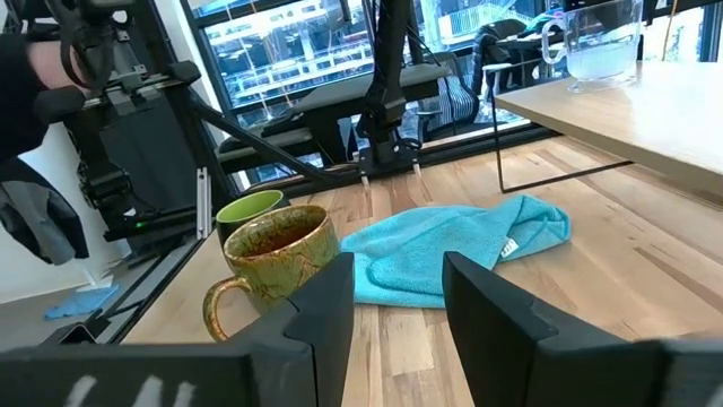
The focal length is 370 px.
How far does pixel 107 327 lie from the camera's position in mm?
466

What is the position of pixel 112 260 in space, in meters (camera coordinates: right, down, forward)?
(-1.966, 0.437, 2.784)

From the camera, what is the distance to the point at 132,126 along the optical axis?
109.27 inches

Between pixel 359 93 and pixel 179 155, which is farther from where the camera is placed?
pixel 179 155

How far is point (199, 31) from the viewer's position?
326.3 centimetres

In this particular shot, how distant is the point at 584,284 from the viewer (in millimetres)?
345

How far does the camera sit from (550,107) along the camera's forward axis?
15.24 inches

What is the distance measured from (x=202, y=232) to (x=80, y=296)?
2.435 metres

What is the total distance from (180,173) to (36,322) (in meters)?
1.358

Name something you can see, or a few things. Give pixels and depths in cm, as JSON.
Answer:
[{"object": "shelf board", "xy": [667, 107], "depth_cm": 30.1}, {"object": "cup", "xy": [599, 44], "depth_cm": 41.7}]

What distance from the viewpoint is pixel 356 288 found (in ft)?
1.325

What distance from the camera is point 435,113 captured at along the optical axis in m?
2.666

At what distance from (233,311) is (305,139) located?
0.731m

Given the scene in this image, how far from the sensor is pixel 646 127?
27.3cm

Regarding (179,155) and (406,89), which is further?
(179,155)

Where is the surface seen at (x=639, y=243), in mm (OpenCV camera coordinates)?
(286, 42, 381)

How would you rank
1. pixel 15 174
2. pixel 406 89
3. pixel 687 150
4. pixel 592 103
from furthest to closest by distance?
pixel 15 174, pixel 406 89, pixel 592 103, pixel 687 150

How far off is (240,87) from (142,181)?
1251mm
